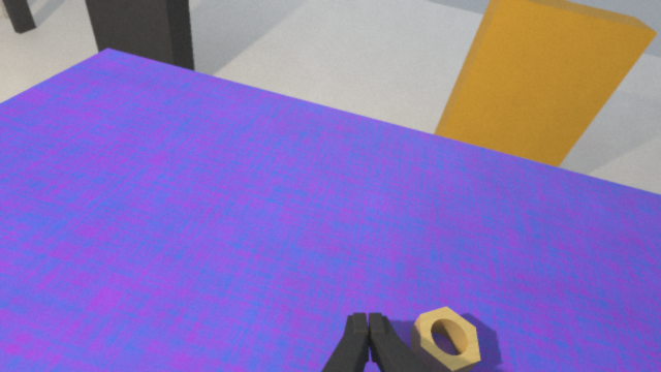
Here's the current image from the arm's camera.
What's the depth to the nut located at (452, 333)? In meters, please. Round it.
0.17 meters.
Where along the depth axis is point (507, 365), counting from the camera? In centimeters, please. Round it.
17 centimeters.
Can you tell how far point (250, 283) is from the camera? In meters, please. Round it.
0.18 meters.
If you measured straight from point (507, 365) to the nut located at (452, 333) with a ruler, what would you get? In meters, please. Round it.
0.03 meters.
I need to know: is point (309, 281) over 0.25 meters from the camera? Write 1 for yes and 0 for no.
0
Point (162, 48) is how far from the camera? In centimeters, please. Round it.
165 centimeters.
